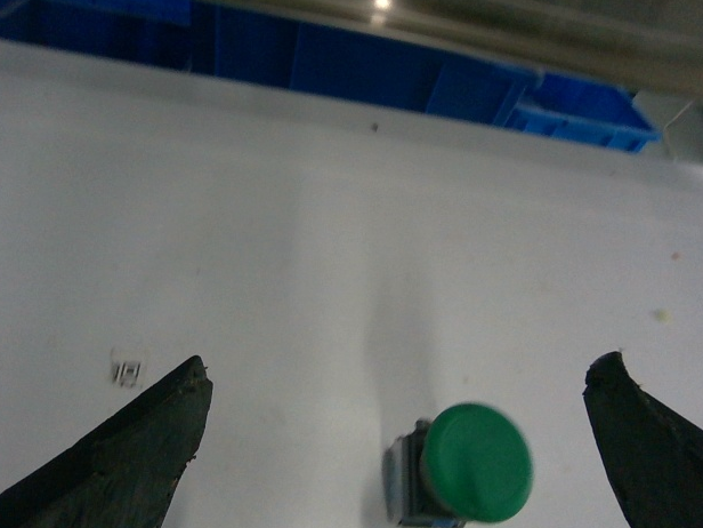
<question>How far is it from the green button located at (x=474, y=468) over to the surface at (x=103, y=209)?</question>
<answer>Approximately 0.233m.</answer>
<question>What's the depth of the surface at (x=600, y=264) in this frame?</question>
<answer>Approximately 0.307m.</answer>
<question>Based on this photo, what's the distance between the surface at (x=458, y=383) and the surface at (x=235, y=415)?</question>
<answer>Approximately 0.113m.</answer>
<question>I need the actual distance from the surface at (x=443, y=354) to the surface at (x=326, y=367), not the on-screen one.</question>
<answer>Approximately 0.064m.</answer>
